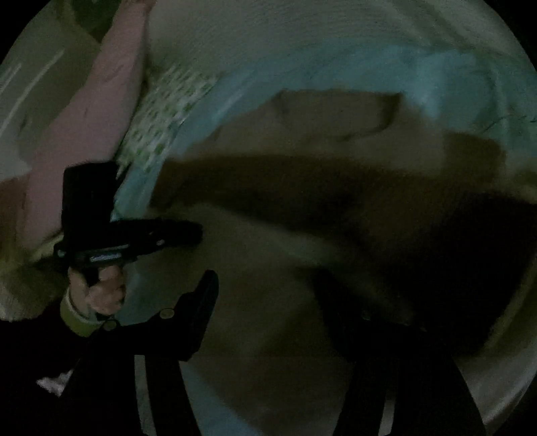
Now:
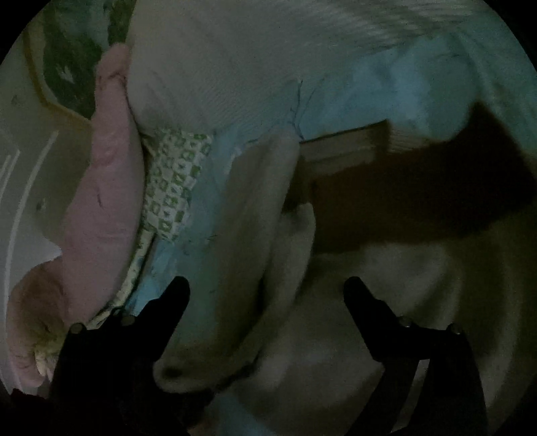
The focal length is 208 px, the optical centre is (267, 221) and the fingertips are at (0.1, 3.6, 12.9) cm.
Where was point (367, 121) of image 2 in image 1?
[382, 89]
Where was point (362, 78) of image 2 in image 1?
[388, 59]
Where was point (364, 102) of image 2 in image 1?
[384, 75]
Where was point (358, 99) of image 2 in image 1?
[380, 72]
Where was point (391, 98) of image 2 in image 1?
[410, 80]
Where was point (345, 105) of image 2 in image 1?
[364, 74]
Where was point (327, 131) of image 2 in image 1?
[340, 90]
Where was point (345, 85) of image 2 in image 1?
[369, 59]
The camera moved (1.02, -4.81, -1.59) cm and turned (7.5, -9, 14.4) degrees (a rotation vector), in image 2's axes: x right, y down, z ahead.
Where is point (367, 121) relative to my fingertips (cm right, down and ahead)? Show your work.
In image 1: (382, 89)
Lens distortion: too large to triangulate
Estimated depth ≈ 19.0 cm
Right of the camera ≈ 11.1 cm
Down from the camera ≈ -11.1 cm
Offset = (right, down, depth) - fingertips = (11.1, -11.1, 19.0) - (0.1, 3.6, 12.9) = (11.0, -14.7, 6.1) cm
Between the fingers? no
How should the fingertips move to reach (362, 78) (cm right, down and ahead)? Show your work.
In image 1: (388, 59)
Lens distortion: too large to triangulate
Estimated depth ≈ 20.3 cm
Right of the camera ≈ 12.6 cm
Down from the camera ≈ -18.9 cm
Offset = (right, down, depth) - fingertips = (12.6, -18.9, 20.3) - (0.1, 3.6, 12.9) = (12.5, -22.5, 7.4) cm
Between the fingers? no
